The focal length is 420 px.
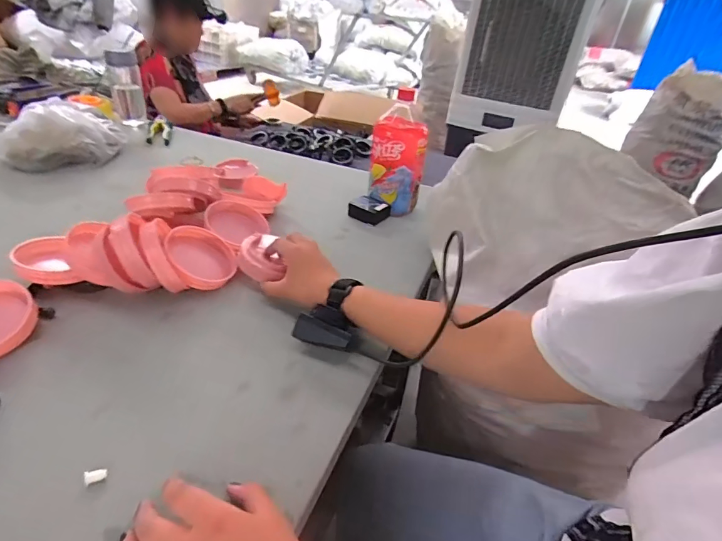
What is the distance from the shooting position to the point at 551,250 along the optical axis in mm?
526

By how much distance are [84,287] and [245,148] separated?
59.9cm

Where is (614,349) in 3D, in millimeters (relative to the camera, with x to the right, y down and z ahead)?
(159, 50, 262)

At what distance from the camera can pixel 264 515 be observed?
0.309m

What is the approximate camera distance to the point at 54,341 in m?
0.462

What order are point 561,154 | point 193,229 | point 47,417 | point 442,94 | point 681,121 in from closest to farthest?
point 47,417
point 561,154
point 193,229
point 681,121
point 442,94

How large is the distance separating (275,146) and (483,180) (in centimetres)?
116.4

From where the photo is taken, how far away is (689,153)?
1.986 meters

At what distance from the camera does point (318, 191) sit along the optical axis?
39.37 inches

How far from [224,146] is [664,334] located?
0.999 m

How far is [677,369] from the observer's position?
24.8 cm

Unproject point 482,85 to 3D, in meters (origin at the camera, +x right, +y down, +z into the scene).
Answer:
(0.645, -0.980, 2.208)

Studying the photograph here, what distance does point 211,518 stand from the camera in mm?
289

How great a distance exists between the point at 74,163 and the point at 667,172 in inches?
95.97

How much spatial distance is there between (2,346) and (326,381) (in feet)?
1.161

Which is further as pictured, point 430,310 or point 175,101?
point 175,101

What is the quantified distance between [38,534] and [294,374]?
23.7 cm

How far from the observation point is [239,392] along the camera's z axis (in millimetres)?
422

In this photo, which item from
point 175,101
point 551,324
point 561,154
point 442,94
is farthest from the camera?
point 442,94

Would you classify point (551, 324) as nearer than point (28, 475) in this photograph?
Yes

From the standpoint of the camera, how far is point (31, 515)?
0.321m

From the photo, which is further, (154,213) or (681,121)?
(681,121)

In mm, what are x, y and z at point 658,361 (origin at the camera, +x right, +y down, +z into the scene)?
(179, 55, 251)
